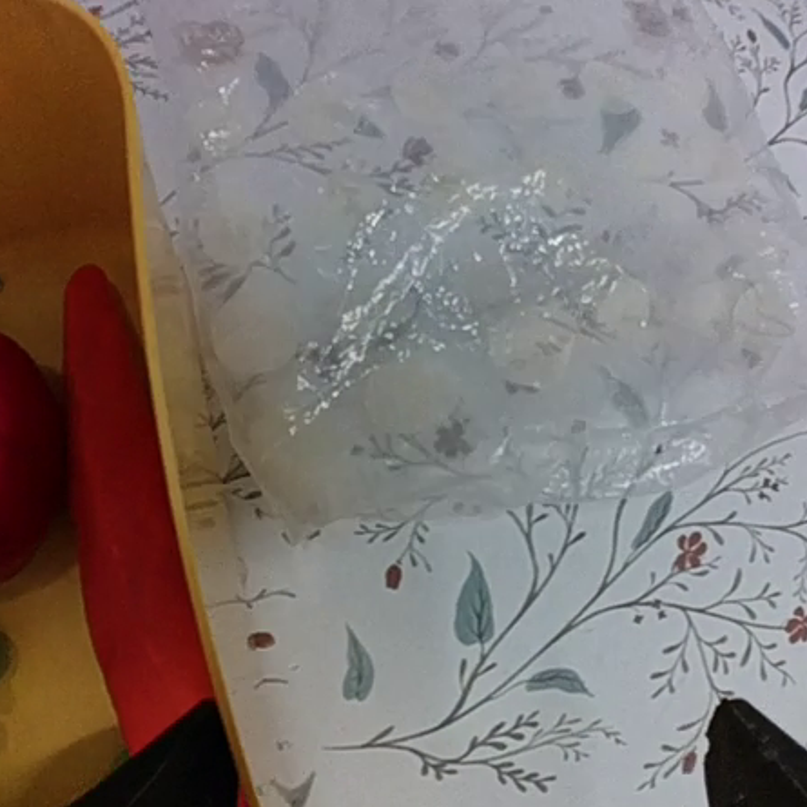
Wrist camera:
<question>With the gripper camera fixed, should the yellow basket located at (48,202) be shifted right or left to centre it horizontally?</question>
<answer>right</answer>
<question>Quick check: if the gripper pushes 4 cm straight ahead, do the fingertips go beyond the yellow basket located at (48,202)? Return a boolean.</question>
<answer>false</answer>
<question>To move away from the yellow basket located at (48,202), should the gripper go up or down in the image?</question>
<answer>down</answer>
